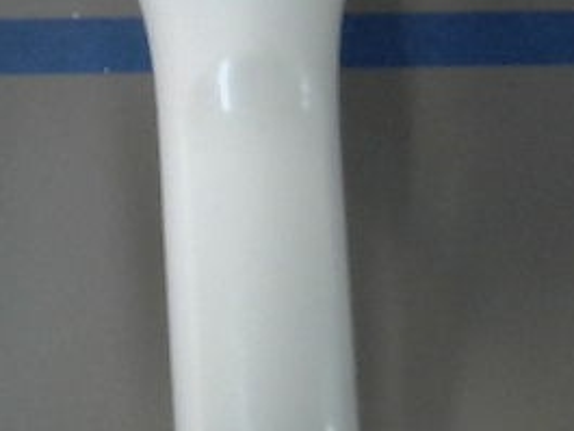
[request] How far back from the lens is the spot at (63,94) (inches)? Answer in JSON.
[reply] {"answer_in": 7.1}
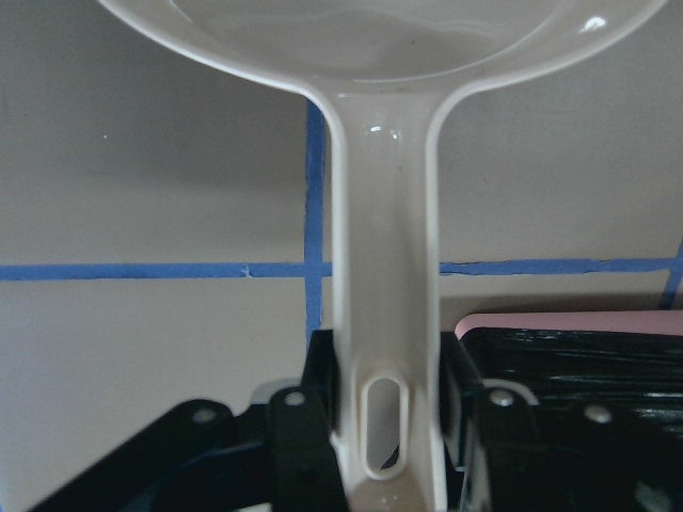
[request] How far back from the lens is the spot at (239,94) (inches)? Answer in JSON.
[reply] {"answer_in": 9.6}
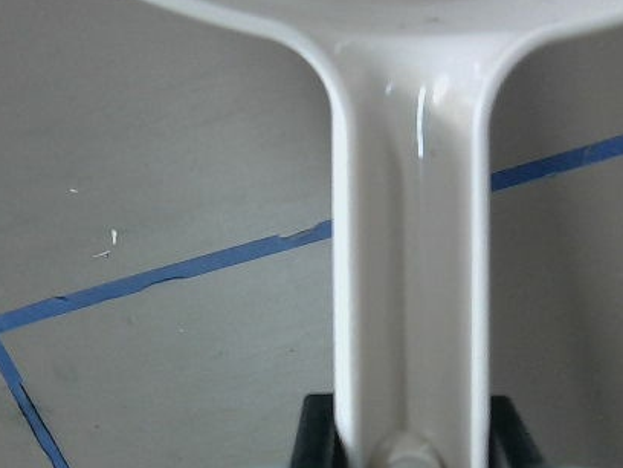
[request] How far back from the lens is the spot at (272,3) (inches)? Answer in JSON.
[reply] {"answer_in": 6.6}
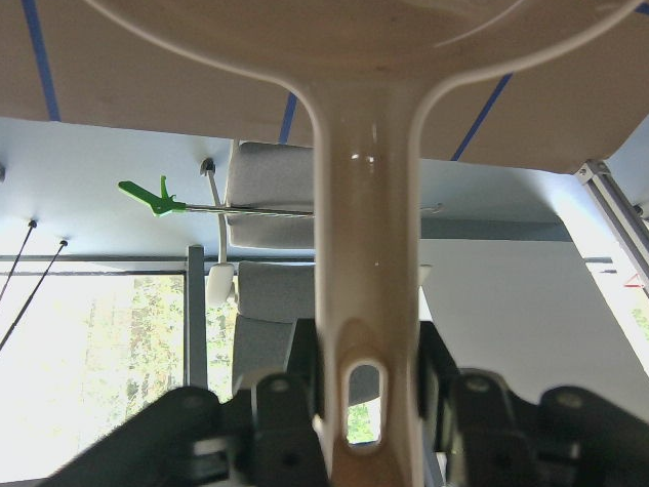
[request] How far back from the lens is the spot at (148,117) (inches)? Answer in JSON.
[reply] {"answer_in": 20.3}
